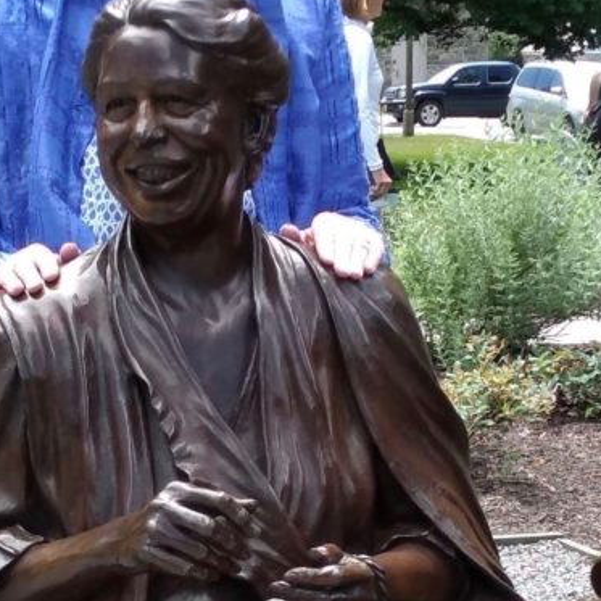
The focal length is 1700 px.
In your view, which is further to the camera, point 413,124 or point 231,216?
point 413,124

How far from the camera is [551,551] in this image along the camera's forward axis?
5766 mm

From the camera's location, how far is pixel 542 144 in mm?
9859

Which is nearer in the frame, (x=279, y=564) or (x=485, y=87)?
(x=279, y=564)

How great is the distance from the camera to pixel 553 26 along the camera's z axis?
1921 cm

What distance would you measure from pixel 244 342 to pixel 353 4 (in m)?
5.22

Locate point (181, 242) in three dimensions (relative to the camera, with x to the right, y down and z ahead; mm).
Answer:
(-153, -75, 2176)

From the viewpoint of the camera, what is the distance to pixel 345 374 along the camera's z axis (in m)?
2.21

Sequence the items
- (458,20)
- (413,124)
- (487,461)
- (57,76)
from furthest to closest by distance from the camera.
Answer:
1. (413,124)
2. (458,20)
3. (487,461)
4. (57,76)

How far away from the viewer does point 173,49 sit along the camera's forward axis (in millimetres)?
2031

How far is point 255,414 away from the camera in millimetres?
2136

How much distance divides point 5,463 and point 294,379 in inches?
14.7

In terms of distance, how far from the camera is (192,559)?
6.21ft

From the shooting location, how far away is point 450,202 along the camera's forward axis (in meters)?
8.67

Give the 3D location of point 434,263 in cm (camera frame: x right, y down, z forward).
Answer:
(65, -18, 827)

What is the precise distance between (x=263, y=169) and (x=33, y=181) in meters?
0.34

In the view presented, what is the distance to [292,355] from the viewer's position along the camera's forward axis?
2.16 metres

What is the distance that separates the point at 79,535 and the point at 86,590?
0.06 m

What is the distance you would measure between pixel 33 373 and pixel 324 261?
43 centimetres

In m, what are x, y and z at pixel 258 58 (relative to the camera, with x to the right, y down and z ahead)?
(-0.05, -0.30, 2.09)

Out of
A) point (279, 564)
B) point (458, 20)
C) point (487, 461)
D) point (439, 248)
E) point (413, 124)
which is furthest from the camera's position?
point (413, 124)

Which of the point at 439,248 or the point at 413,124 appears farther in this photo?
the point at 413,124

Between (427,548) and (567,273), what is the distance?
20.9 feet
